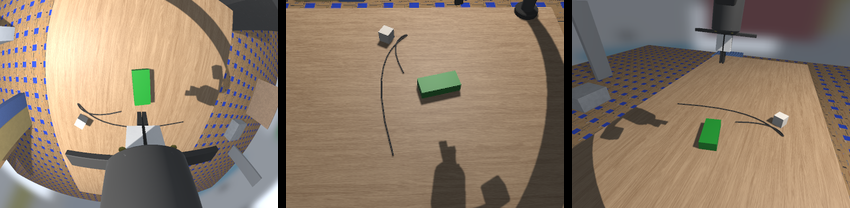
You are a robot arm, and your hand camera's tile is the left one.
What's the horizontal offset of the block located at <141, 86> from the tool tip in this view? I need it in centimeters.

Around 2 centimeters right.

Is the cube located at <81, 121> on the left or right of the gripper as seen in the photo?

Confirmed: left.

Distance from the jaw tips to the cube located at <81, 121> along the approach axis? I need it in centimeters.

About 22 centimeters.

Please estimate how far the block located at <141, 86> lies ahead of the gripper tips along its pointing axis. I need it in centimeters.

About 25 centimeters along the axis.

